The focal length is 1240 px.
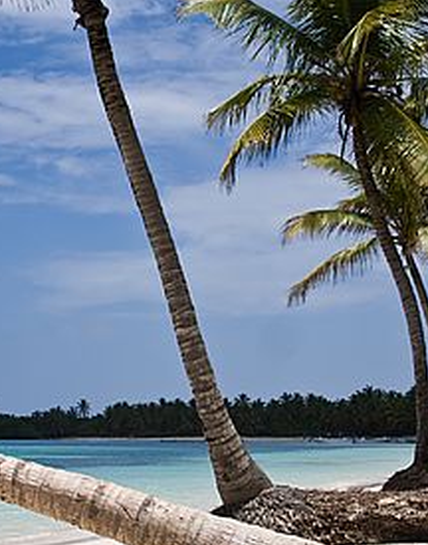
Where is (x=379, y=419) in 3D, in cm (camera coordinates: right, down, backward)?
(1015, 901, -7655)

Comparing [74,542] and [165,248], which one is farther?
[74,542]

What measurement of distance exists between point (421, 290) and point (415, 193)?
18.6 ft

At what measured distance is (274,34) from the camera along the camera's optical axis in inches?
781

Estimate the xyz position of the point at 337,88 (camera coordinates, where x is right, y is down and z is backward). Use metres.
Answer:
(2.02, -3.01, -20.51)

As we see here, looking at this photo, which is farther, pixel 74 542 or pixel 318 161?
pixel 318 161

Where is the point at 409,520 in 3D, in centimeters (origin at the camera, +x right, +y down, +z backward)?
(227, 288, -1449)

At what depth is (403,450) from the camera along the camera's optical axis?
79.6 metres

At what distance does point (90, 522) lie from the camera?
6758mm

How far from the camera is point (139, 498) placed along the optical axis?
22.3 feet

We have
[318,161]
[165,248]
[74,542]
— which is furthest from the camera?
[318,161]

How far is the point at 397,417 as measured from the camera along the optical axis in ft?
242

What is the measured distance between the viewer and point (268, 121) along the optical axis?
816 inches

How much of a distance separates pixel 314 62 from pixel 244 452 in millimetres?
8983

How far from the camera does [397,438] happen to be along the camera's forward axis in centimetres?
7768

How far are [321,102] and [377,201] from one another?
6.17 feet

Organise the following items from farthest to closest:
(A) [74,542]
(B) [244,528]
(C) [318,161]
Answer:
(C) [318,161] > (A) [74,542] > (B) [244,528]

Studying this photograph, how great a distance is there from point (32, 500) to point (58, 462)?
5773cm

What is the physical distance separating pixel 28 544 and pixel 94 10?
980 centimetres

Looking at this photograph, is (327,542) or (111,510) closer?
(111,510)

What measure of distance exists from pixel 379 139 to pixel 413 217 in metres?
3.17

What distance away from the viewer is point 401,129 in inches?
777

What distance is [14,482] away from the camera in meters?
6.86
